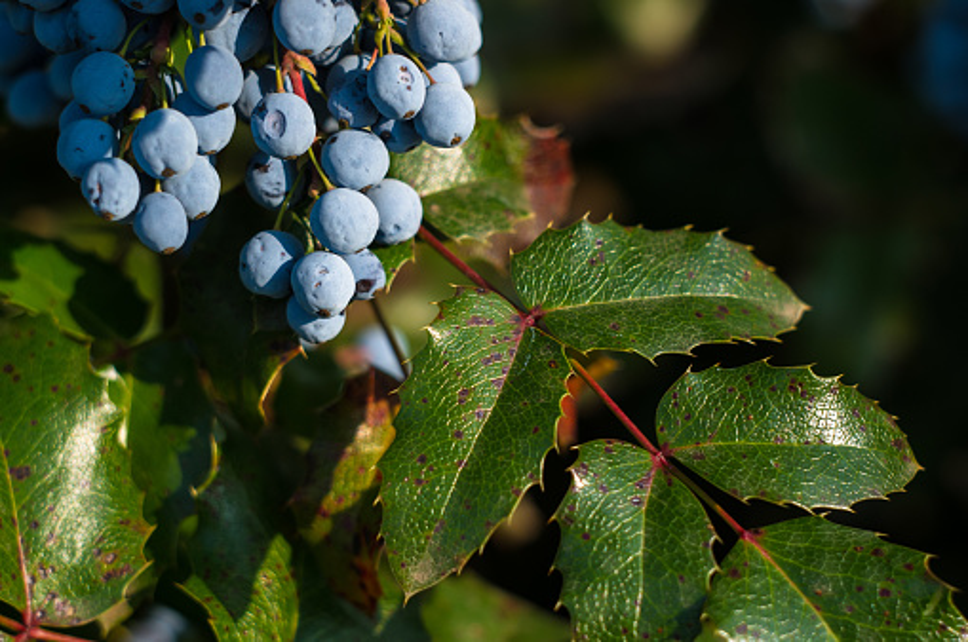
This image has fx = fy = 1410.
<question>At what distance from the camera does the green leaflet seen at <468, 435> appear in inches?</question>
<answer>8.1 inches</answer>
<question>Distance of the blue berry seen at <164, 143> from the lens in inches?</question>
<answer>7.6 inches</answer>
<question>Between the spot at <31, 179> and the spot at <331, 236>, which is at greater depth?</question>
<answer>the spot at <31, 179></answer>
<question>Can you tell how far the spot at <280, 264> is from the camera in inches?</question>
<answer>8.0 inches</answer>
<question>Give the depth of the spot at <438, 78> relative to the camera. (in inches)</question>
<answer>8.3 inches</answer>
